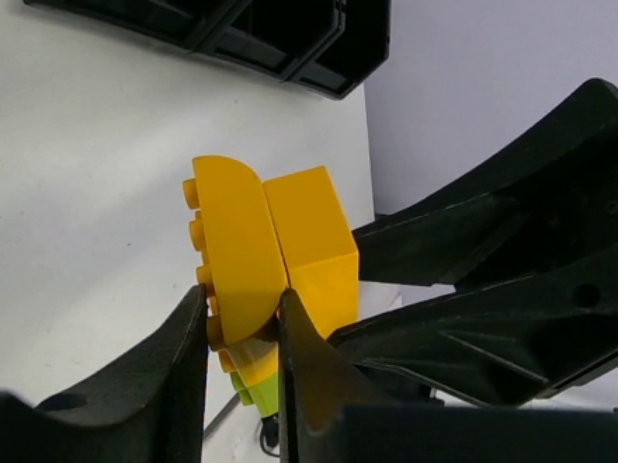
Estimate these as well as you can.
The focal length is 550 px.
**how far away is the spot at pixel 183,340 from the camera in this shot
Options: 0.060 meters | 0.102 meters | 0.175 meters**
0.102 meters

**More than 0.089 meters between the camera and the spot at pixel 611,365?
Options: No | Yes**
Yes

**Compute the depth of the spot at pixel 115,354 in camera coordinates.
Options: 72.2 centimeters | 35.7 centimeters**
35.7 centimeters

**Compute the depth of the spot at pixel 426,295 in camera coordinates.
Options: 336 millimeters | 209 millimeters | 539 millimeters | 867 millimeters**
867 millimeters

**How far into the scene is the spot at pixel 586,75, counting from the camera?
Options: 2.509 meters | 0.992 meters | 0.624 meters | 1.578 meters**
0.624 meters

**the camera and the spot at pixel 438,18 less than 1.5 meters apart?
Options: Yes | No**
Yes

